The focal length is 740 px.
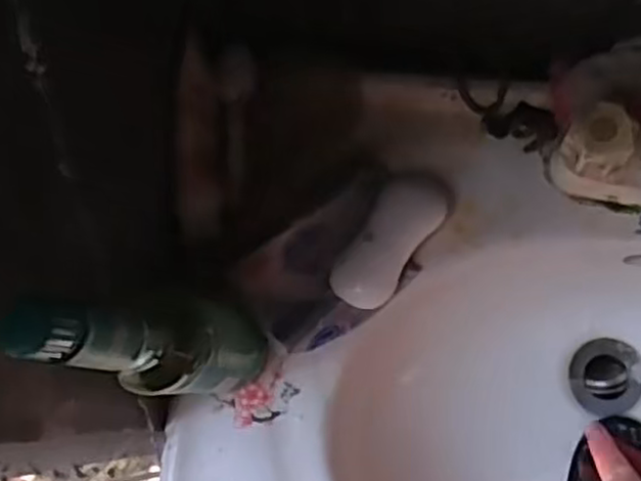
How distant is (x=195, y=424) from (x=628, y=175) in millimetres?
300

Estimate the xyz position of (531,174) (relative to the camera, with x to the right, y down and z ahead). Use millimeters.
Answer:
(133, -42, 460)

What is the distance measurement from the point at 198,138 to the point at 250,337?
128 mm

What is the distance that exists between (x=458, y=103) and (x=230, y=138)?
0.477 feet

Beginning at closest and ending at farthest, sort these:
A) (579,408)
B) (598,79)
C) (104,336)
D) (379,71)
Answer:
(104,336)
(598,79)
(379,71)
(579,408)

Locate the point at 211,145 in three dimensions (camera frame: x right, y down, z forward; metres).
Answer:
(-0.066, -0.058, 0.480)

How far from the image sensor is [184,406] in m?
0.468

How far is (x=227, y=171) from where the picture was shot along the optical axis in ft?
1.564

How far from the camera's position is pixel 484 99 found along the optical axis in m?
0.468

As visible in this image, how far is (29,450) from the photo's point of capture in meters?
0.497

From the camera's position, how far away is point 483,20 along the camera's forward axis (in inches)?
16.64

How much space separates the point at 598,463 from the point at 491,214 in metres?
0.198

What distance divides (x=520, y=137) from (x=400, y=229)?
97mm

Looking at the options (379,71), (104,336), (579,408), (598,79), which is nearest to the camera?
(104,336)

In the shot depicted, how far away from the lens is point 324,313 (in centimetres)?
45.3

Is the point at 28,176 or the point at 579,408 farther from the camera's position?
the point at 579,408

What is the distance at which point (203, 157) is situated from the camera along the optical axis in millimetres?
476

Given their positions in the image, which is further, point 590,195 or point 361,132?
point 361,132

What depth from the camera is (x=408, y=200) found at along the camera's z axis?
456 millimetres

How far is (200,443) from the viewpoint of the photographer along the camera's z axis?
0.460 metres

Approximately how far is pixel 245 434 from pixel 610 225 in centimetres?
26.0

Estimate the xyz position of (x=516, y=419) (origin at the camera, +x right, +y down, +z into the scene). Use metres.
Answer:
(0.146, 0.133, 0.533)

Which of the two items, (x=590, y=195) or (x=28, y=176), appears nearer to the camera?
(x=28, y=176)
